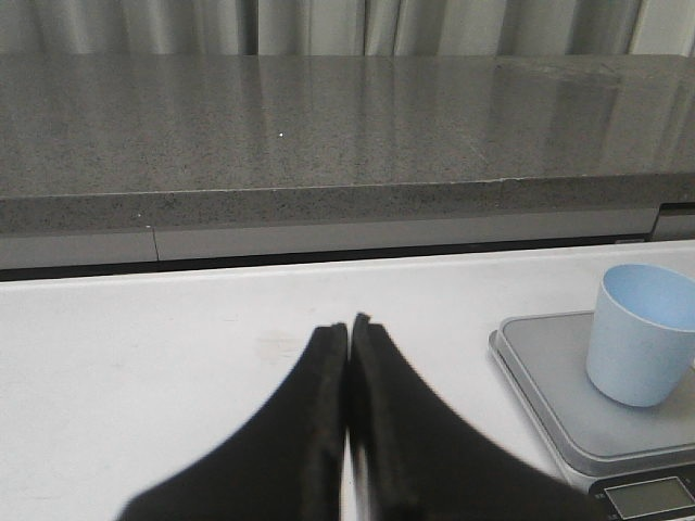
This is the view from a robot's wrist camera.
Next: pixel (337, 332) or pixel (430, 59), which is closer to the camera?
pixel (337, 332)

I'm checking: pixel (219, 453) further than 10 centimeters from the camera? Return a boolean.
false

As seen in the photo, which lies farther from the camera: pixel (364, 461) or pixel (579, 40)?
pixel (579, 40)

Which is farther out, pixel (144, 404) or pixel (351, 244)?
pixel (351, 244)

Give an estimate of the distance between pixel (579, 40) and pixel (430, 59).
35.8 centimeters

